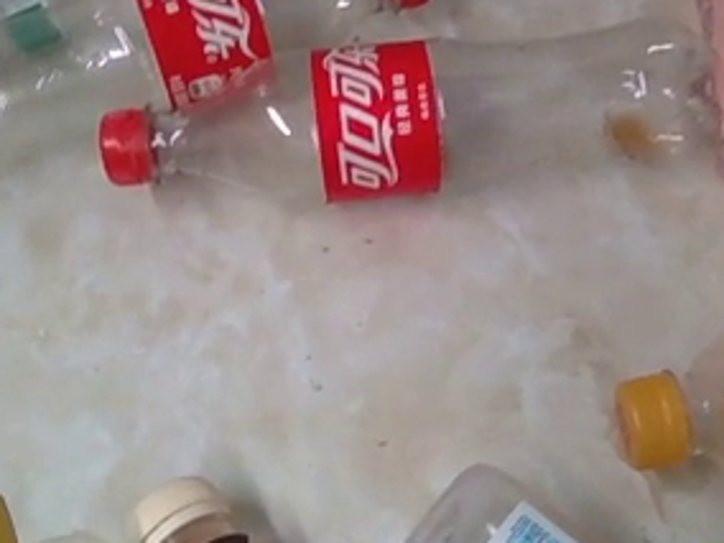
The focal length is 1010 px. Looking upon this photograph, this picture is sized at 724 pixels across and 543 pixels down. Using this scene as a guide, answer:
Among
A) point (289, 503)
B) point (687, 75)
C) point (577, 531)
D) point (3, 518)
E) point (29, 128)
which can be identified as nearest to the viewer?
point (3, 518)

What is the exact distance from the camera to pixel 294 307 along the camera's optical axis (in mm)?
401

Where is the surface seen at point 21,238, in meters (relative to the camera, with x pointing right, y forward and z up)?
(-0.136, 0.426, 0.015)

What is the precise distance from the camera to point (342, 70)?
38.0cm

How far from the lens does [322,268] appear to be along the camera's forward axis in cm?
40.9

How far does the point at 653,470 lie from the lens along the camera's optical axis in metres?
0.356

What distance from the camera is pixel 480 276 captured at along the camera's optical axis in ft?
1.317

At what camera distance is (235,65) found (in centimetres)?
41.6

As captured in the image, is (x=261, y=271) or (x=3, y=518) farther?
(x=261, y=271)

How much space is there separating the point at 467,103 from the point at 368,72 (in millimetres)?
41

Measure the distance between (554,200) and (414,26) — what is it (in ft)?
0.388

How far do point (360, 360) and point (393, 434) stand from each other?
1.26 inches

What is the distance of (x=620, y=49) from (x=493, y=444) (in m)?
0.173

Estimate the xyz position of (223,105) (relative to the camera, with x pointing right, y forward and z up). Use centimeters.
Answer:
(-5.4, 39.7, 6.5)

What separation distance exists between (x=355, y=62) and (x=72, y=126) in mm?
139

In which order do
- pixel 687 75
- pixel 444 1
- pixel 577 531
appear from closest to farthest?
pixel 577 531, pixel 687 75, pixel 444 1

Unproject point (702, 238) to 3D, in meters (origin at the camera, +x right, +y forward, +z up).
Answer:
(0.141, 0.403, 0.013)

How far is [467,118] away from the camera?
39.0 centimetres

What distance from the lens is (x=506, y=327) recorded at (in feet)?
1.277

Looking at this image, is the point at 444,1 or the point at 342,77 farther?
the point at 444,1

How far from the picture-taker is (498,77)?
0.398 meters

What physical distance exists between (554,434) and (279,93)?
164 millimetres

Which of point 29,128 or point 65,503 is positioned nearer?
point 65,503
